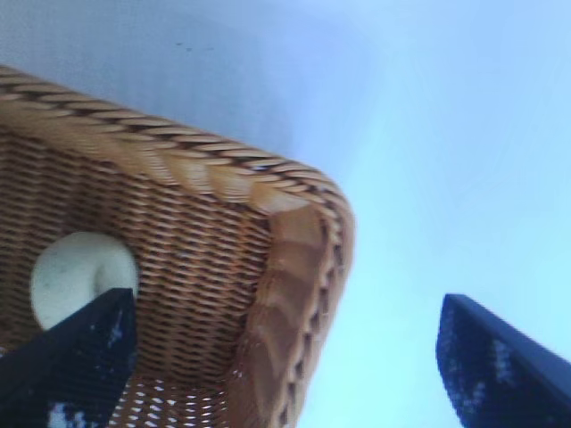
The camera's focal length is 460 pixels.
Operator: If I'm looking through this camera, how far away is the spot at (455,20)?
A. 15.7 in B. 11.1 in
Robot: B. 11.1 in
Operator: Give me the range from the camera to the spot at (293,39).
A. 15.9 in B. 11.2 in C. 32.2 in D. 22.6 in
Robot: B. 11.2 in
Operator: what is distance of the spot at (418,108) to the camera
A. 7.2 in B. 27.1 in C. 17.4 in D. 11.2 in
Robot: D. 11.2 in
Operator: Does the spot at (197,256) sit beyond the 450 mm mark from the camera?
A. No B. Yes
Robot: A. No
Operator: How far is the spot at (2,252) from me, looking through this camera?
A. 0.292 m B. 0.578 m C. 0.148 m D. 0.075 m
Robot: A. 0.292 m
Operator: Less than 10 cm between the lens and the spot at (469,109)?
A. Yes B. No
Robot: B. No
